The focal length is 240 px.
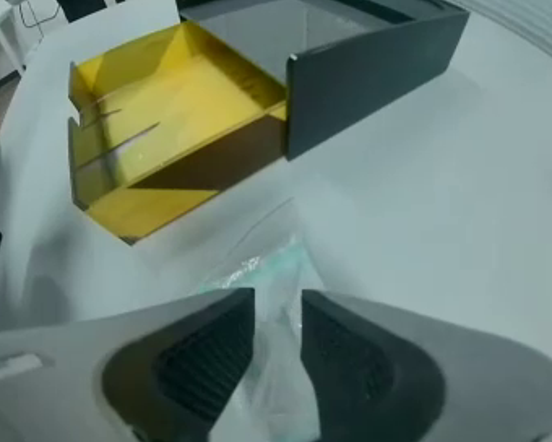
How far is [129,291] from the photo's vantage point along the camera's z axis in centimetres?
13.6

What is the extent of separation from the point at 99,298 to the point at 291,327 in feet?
0.376

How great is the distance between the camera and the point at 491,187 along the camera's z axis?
159mm

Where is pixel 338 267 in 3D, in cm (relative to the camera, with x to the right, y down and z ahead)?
(3.6, 2.7, 14.1)

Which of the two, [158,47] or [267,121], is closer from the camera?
[267,121]

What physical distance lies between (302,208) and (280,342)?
0.258 ft

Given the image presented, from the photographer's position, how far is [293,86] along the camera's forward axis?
0.117 m

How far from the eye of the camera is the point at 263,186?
16.6cm

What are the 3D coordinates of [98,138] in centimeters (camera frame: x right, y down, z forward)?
(-15.3, -6.4, 17.5)

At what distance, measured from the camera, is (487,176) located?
164 millimetres

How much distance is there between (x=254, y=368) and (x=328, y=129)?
0.159 metres

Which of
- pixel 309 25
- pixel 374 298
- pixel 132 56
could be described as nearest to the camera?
pixel 374 298

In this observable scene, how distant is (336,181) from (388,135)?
69 millimetres

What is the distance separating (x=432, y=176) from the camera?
0.165m

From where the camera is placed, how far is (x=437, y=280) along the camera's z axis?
0.134 meters

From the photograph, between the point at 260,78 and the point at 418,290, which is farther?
the point at 260,78

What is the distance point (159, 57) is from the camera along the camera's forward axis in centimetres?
21.4
